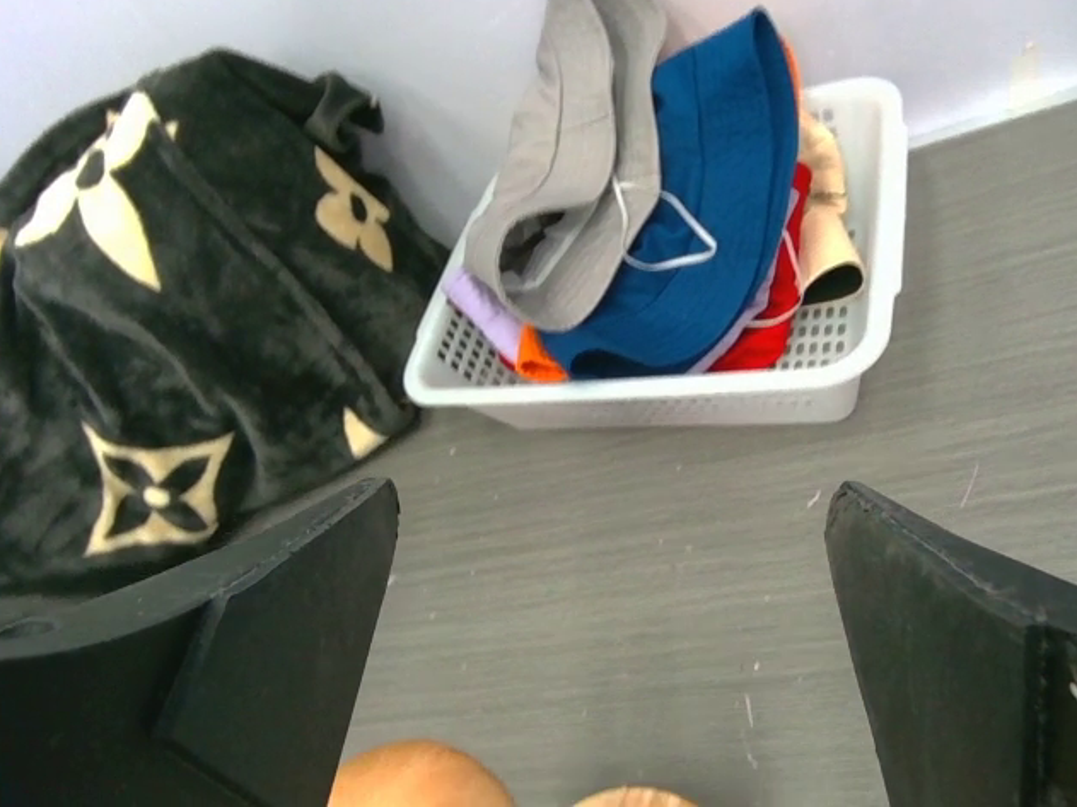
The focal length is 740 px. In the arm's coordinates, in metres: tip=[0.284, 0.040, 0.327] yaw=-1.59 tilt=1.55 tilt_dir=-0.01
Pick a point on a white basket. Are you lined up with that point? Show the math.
White basket: pixel (797, 393)
Where the gripper would land, going straight down: (870, 794)
Offset right in the image ≈ 0.012 m, ignoring height (the point only appears left of the landing spot because of the viewpoint)
Offset up in the image ≈ 0.201 m
Image right, in the arm's axes = (cos(yaw), sin(yaw)) = (cos(-1.59), sin(-1.59)) = (-0.019, -1.000)
Image up, in the arm's axes = (-sin(yaw), cos(yaw)) = (1.000, -0.019)
Move = offset right · image right + offset up · image up = 0.012 · (-0.019, -1.000) + 0.201 · (1.000, -0.019) = (0.201, -0.016) m
Goal = tip + move = (0.284, 0.040) + (0.201, -0.016) = (0.485, 0.024) m
Length of the move = √(0.201² + (-0.016)²) = 0.202 m
Lined up (within 0.02 m)? 0.202 ≥ 0.02, so no
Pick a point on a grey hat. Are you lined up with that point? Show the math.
Grey hat: pixel (552, 234)
Where the gripper would land, going straight down: (870, 794)
Offset right in the image ≈ -0.129 m
Offset up in the image ≈ 0.351 m
Image right, in the arm's axes = (cos(yaw), sin(yaw)) = (cos(-1.59), sin(-1.59)) = (-0.019, -1.000)
Image up, in the arm's axes = (-sin(yaw), cos(yaw)) = (1.000, -0.019)
Move = offset right · image right + offset up · image up = -0.129 · (-0.019, -1.000) + 0.351 · (1.000, -0.019) = (0.353, 0.122) m
Goal = tip + move = (0.284, 0.040) + (0.353, 0.122) = (0.637, 0.162) m
Length of the move = √(0.353² + 0.122²) = 0.373 m
Lined up (within 0.02 m)? 0.373 ≥ 0.02, so no
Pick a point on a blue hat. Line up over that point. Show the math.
Blue hat: pixel (722, 86)
Where the gripper would land, going straight down: (870, 794)
Offset right in the image ≈ 0.017 m, ignoring height (the point only appears left of the landing spot because of the viewpoint)
Offset up in the image ≈ 0.373 m
Image right, in the arm's axes = (cos(yaw), sin(yaw)) = (cos(-1.59), sin(-1.59)) = (-0.019, -1.000)
Image up, in the arm's axes = (-sin(yaw), cos(yaw)) = (1.000, -0.019)
Move = offset right · image right + offset up · image up = 0.017 · (-0.019, -1.000) + 0.373 · (1.000, -0.019) = (0.373, -0.024) m
Goal = tip + move = (0.284, 0.040) + (0.373, -0.024) = (0.657, 0.016) m
Length of the move = √(0.373² + (-0.024)²) = 0.374 m
Already lined up (within 0.02 m)? 0.374 ≥ 0.02, so no
